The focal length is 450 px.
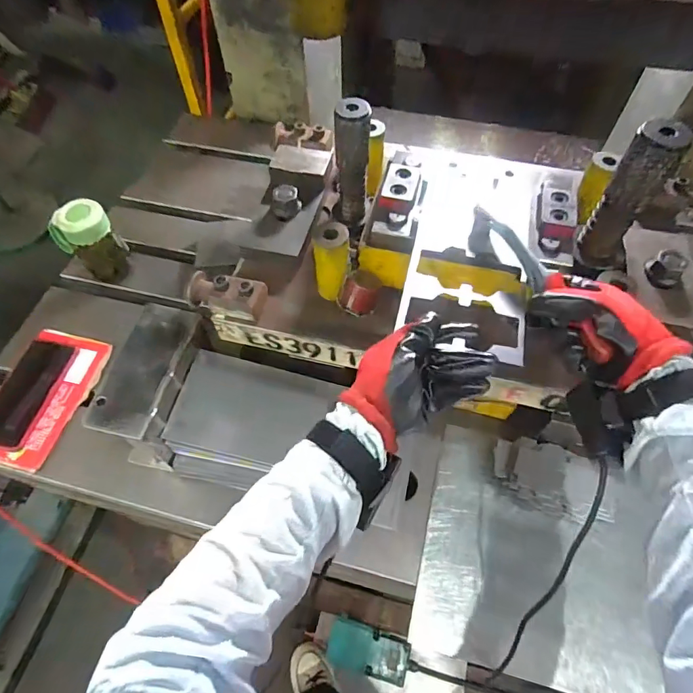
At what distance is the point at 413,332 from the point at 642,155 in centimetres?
27.9

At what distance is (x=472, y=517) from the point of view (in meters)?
0.558

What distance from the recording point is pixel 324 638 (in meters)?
1.190

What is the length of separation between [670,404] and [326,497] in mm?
271

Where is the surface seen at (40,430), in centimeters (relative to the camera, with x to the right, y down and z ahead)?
(-41.7, 11.4, 61.6)

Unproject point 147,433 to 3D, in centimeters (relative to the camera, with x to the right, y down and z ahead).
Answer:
(-21.9, 9.6, 49.8)

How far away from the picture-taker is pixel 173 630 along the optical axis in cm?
27.6

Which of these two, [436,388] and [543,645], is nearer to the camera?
[436,388]

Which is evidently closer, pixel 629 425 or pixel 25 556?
pixel 629 425

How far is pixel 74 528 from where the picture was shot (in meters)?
1.377

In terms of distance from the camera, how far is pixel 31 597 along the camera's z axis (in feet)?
4.179

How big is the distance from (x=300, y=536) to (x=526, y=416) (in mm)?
395

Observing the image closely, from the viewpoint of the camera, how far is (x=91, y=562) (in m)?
1.474

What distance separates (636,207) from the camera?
0.474 metres

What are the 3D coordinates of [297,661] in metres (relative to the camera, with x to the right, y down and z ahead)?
(-0.124, 0.799, 1.146)

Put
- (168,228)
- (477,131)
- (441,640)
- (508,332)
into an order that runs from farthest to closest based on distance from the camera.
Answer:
(477,131) > (168,228) > (441,640) > (508,332)

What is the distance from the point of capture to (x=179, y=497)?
1.938ft

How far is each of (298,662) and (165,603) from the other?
106.5cm

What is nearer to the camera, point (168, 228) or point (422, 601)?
point (422, 601)

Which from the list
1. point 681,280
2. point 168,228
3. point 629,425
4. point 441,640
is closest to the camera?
point 629,425

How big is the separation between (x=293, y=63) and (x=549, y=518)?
898 millimetres

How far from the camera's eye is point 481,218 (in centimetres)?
51.2

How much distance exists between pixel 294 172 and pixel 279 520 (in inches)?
19.12
